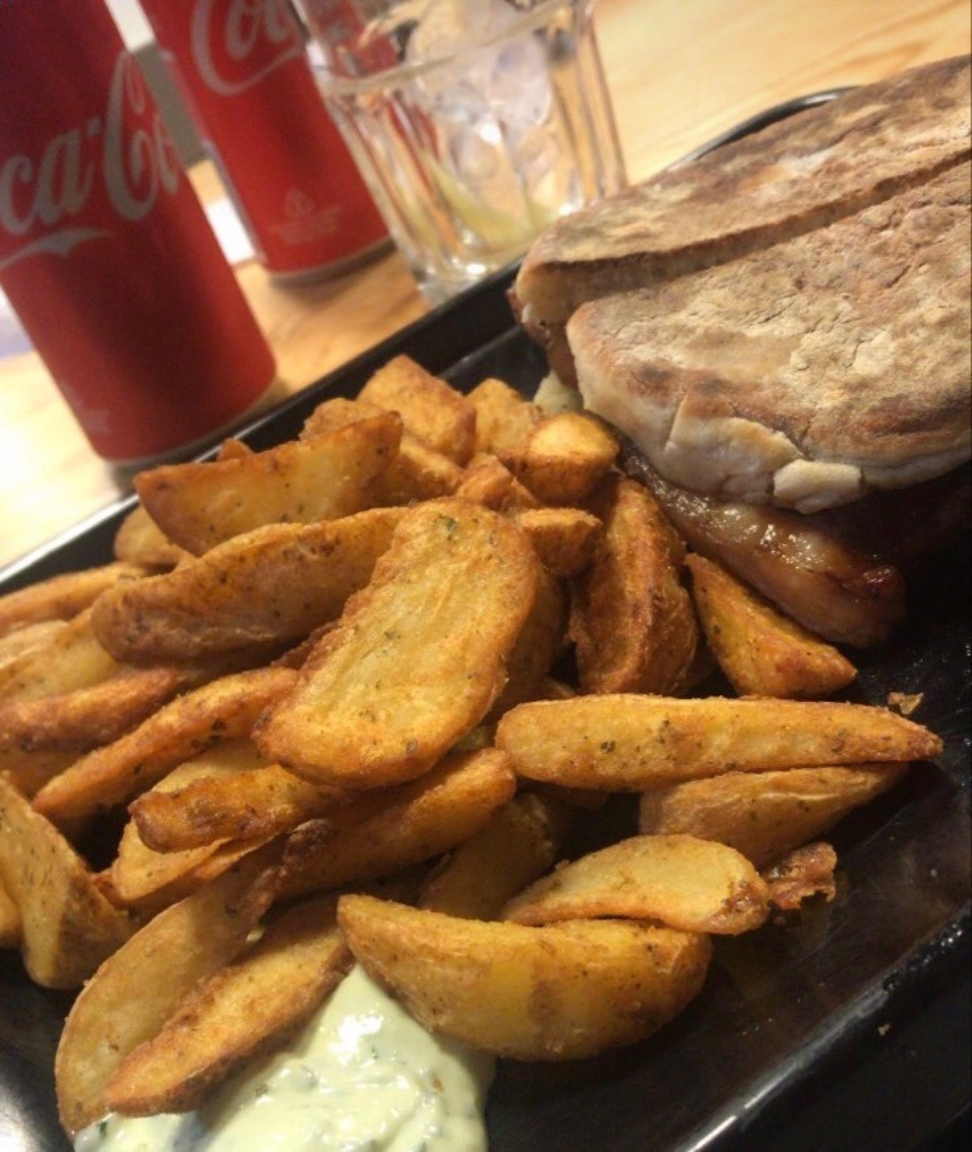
I'd like the distance from the camera to the crispy fried potato at pixel (695, 736). Answer: 327 mm.
Okay, and how long is the crispy fried potato at pixel (695, 736)? Answer: 82 mm.
